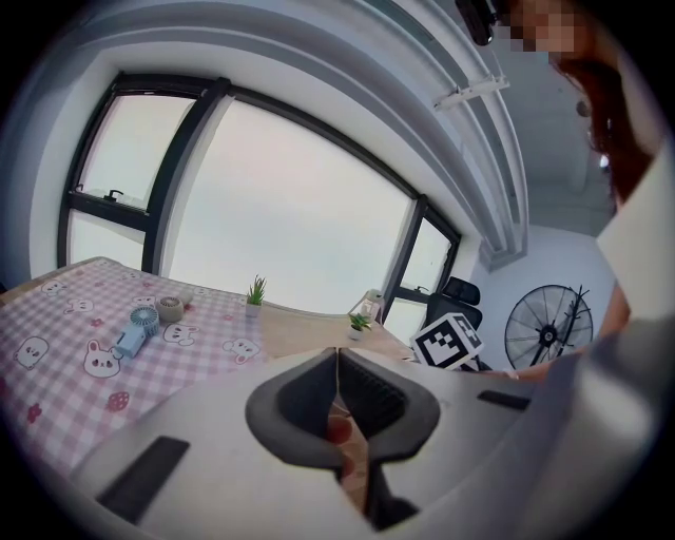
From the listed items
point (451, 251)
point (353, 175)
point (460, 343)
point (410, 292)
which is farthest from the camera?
point (451, 251)

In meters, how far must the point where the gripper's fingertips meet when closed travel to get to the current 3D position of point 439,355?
0.141

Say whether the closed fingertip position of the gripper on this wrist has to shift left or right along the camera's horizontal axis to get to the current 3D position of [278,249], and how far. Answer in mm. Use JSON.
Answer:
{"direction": "left", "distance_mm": 356}

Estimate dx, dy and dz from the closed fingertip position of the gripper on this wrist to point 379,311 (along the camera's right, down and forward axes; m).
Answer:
(0.204, 0.156, 0.653)

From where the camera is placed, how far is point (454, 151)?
836 millimetres

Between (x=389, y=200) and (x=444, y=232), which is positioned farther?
(x=444, y=232)

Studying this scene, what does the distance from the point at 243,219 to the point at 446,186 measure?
1.410 m

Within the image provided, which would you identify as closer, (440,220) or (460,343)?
(460,343)

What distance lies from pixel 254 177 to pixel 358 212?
70.7 cm

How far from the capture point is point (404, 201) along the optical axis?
4.165ft

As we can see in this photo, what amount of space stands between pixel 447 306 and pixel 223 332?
1.447 metres

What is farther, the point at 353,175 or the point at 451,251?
the point at 451,251

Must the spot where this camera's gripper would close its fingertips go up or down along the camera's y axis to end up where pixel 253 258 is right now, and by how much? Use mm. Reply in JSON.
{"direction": "up", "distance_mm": 116}

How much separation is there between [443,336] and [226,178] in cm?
109.6

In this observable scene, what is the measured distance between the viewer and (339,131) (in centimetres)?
83.8

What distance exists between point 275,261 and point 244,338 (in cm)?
61.7

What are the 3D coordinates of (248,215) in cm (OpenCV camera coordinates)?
(-49.9, -30.6, 81.2)

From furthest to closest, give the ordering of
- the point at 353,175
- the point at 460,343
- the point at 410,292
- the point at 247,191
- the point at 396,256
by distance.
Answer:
the point at 410,292 > the point at 396,256 > the point at 353,175 > the point at 247,191 > the point at 460,343

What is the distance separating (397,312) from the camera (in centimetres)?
153.3

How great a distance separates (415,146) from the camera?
0.777m

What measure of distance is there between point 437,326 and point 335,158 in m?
1.126

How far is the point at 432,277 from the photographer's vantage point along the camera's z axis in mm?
1682

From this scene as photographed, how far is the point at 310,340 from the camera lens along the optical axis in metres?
0.492

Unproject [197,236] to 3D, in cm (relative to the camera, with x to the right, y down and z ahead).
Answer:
(-77.6, -18.4, 71.8)

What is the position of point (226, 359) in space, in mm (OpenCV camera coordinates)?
(-243, 198, 283)

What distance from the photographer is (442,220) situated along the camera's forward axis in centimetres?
143.8

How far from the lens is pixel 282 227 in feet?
2.976
